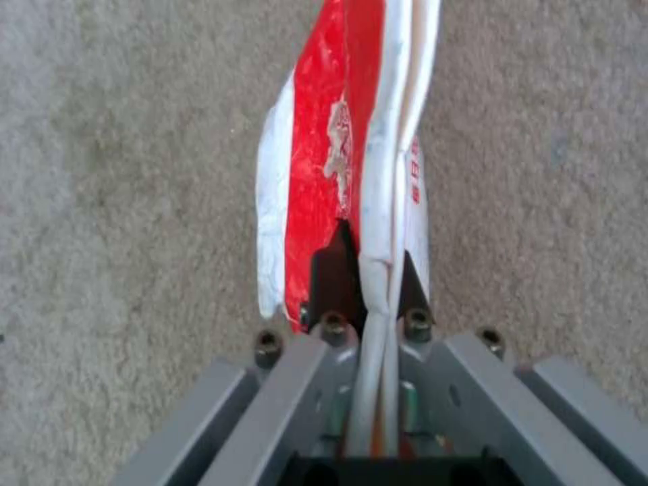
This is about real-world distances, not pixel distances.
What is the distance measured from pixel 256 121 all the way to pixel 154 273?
0.081 metres

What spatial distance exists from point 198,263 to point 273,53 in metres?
0.091

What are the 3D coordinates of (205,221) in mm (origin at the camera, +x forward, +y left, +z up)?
(170, 63, 8)

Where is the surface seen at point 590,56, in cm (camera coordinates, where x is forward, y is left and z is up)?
(14.4, -11.5, 6.1)

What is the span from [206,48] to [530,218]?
0.574 feet

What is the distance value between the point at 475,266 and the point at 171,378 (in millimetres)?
152

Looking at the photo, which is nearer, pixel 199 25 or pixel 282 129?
pixel 282 129

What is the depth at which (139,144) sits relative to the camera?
0.600 ft

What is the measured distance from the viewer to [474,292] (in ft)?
0.468

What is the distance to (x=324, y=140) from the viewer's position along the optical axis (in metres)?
0.141

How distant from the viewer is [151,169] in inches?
7.07

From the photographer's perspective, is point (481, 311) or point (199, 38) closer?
point (481, 311)

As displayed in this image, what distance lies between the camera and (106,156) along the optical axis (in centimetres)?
18.6

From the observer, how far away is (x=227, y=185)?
0.170 metres

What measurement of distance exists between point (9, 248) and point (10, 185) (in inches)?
1.16

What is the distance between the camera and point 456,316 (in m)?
0.143

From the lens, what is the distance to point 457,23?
15.6cm

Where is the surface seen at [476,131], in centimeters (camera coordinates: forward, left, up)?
(14.9, -6.8, 3.8)

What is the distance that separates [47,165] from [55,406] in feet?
0.343

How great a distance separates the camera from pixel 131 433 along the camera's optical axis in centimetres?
16.7

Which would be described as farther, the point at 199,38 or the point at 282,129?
the point at 199,38
